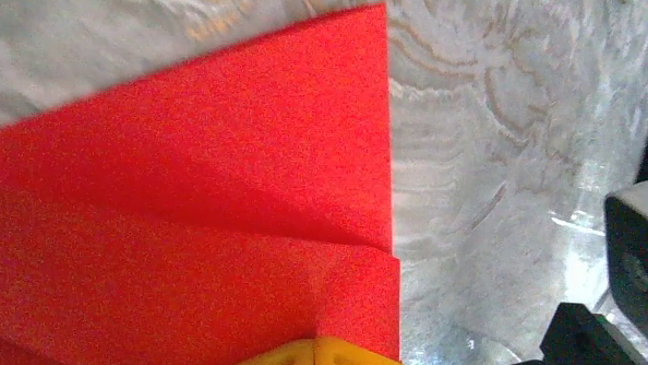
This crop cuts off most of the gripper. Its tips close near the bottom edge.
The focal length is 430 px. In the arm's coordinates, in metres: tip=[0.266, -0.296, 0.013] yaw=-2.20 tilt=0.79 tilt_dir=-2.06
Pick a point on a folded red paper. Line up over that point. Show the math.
Folded red paper: pixel (224, 189)
Going straight down, the gripper lands at: (305, 358)
Offset right in the image: about -0.019 m
Offset up in the image: about 0.044 m
Image right, in the arm's axes = (cos(yaw), sin(yaw)) = (cos(-2.20), sin(-2.20)) = (-0.589, -0.808)
Image up, in the arm's axes = (-sin(yaw), cos(yaw)) = (0.808, -0.589)
Move = offset right * image right + offset up * image up = -0.019 * (-0.589, -0.808) + 0.044 * (0.808, -0.589) = (0.047, -0.011) m
Goal = tip + move = (0.266, -0.296) + (0.047, -0.011) = (0.313, -0.307) m
Distance to move = sqrt(0.047^2 + (-0.011)^2) = 0.048 m
Lined up already (within 0.02 m)? 0.048 >= 0.02, so no
